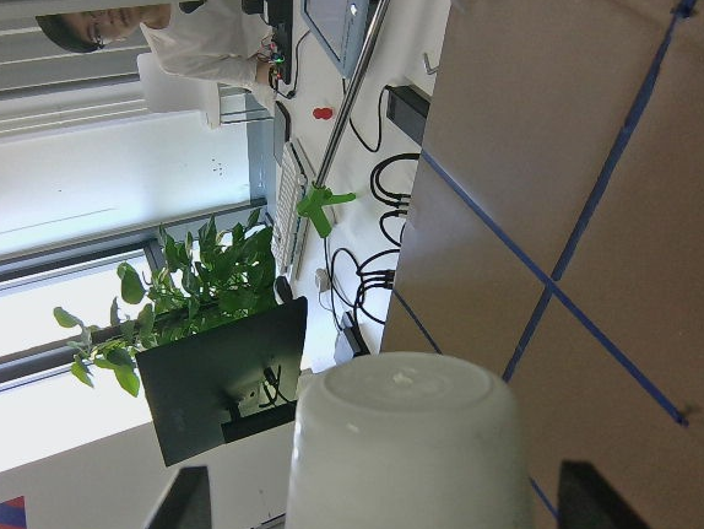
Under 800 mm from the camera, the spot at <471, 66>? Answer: yes
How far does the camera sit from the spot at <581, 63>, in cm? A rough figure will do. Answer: 45 cm
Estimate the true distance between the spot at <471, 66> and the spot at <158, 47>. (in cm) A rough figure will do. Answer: 107 cm
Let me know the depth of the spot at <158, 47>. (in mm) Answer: 1396 mm
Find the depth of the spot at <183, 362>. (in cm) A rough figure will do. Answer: 99 cm
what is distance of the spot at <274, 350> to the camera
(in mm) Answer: 1102 mm
